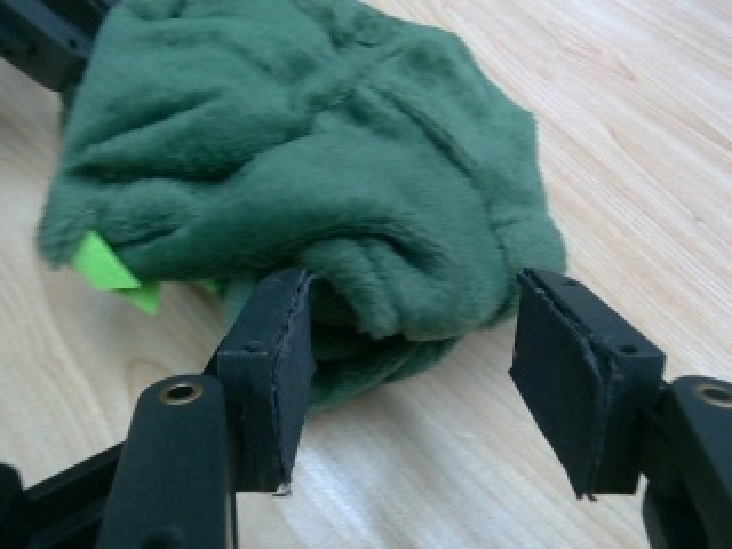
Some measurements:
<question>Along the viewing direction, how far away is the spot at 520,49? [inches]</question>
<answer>10.4 in</answer>
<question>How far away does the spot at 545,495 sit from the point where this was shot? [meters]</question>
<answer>0.142 m</answer>
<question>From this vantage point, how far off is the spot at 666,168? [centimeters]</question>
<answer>23.2 cm</answer>
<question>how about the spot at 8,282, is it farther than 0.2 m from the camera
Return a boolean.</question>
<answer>false</answer>
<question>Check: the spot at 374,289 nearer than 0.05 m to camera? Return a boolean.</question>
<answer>false</answer>
